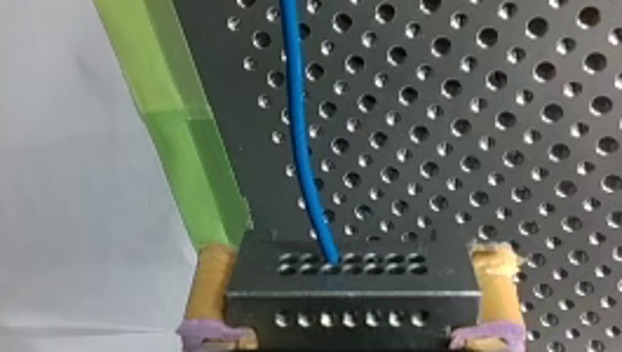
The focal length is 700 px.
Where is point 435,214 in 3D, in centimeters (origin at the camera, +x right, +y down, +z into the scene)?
(6.2, 1.9, 35.1)

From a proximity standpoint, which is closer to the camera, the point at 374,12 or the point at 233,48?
the point at 374,12

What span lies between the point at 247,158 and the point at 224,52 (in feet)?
0.190

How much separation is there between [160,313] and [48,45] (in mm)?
182

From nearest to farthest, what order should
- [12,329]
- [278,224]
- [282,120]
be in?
1. [282,120]
2. [278,224]
3. [12,329]

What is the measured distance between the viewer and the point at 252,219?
38.6cm

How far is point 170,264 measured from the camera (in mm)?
426

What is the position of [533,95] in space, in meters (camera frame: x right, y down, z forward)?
(0.097, -0.035, 0.303)

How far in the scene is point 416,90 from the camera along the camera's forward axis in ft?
1.052

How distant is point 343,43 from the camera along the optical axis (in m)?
0.314

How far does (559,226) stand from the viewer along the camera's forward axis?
33.5 centimetres

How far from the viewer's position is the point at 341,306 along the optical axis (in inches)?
4.44

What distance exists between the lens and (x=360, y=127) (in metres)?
0.336

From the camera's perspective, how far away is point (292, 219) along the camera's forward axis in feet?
1.242

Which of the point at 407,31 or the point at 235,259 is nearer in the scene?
the point at 235,259

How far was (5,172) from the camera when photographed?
43.2cm

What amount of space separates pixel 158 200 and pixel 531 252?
0.668 ft

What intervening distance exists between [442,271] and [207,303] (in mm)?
39

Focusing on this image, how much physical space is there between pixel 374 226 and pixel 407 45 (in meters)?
0.102

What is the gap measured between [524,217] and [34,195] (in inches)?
11.29

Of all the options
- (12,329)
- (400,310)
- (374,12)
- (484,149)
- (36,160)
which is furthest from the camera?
(12,329)

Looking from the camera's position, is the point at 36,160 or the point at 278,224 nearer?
the point at 278,224

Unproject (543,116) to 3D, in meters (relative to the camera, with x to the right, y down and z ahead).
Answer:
(0.103, -0.026, 0.308)
